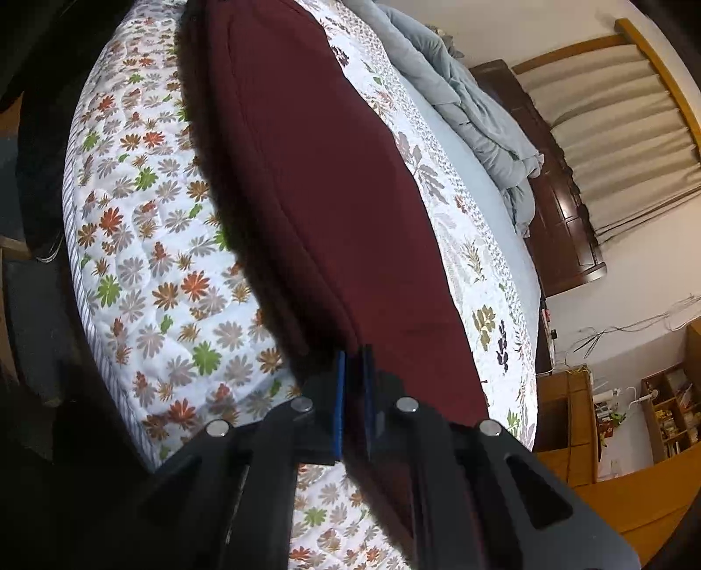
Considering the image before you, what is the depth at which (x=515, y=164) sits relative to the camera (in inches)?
42.39

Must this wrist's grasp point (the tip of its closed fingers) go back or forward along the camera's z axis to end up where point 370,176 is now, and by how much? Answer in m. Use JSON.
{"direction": "forward", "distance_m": 0.052}

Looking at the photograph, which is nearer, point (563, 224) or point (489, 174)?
point (489, 174)

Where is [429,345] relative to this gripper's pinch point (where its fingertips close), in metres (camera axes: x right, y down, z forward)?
(0.050, 0.002, 0.044)

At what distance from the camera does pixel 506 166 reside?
1.071 meters

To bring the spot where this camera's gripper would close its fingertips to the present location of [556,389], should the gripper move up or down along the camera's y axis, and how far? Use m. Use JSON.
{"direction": "down", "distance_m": 0.752}

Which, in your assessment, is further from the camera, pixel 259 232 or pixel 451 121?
pixel 451 121

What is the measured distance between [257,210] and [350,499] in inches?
6.33

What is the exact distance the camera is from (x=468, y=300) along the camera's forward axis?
31.8cm

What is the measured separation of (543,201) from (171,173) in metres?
2.027

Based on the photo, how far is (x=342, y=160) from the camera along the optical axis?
0.168 m

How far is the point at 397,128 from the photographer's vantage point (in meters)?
0.403

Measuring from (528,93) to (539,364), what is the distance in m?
1.985

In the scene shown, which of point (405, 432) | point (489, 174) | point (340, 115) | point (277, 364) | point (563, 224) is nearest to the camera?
point (405, 432)

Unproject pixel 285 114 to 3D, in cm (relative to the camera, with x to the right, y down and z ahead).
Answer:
(-4.4, -11.4, 14.5)

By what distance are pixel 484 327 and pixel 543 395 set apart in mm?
1978

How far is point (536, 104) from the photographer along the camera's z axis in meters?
1.256

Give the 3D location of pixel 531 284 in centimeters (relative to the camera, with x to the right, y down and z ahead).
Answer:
(89.6, -1.9, 113.5)

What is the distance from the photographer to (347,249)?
144 millimetres

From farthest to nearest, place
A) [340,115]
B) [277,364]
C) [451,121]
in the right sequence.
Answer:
[451,121], [340,115], [277,364]

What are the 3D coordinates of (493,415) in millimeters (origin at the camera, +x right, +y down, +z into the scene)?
(179, 160, 280)

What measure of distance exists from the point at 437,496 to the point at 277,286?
0.109 metres

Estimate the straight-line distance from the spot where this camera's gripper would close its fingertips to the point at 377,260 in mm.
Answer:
62

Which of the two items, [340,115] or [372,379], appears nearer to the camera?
[372,379]

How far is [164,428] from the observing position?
8.1cm

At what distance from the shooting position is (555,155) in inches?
52.01

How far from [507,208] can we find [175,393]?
1542 millimetres
